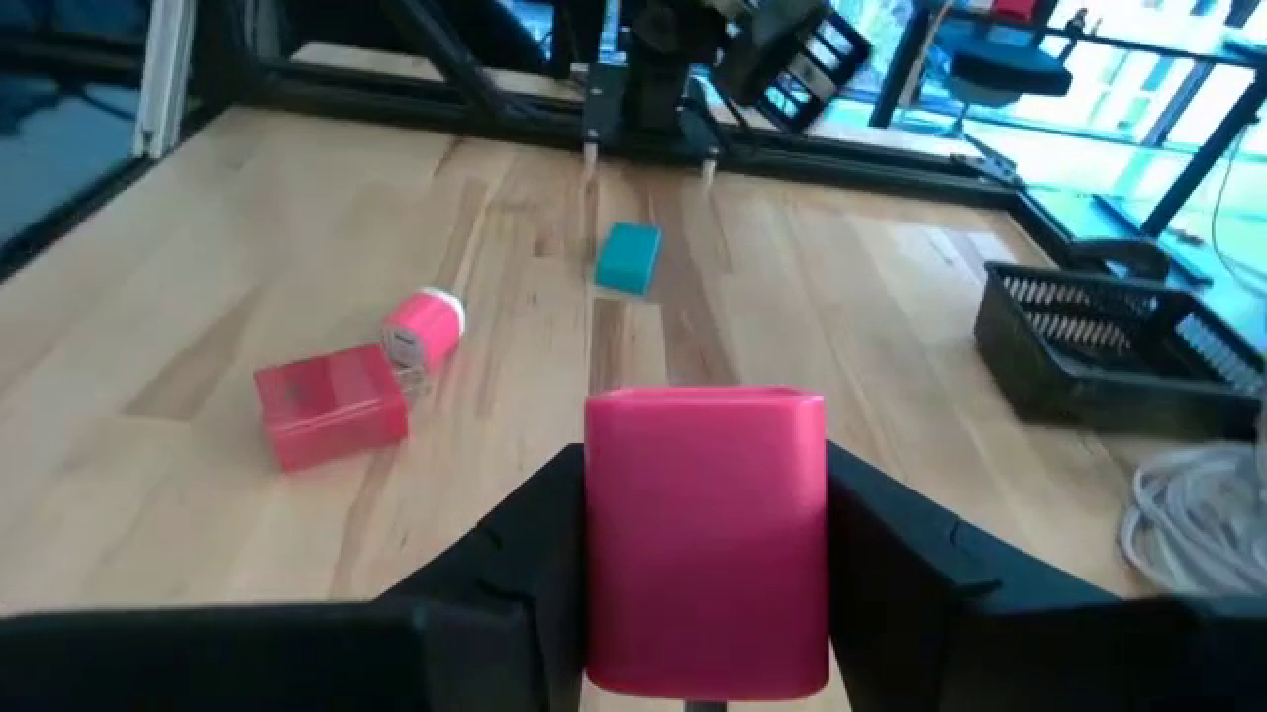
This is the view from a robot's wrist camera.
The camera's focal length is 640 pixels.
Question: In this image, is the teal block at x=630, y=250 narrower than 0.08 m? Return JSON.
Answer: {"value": true}

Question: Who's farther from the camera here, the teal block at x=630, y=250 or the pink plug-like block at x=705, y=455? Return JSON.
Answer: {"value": "teal block"}

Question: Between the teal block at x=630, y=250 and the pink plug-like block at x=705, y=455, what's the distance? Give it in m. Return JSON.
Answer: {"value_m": 0.371}

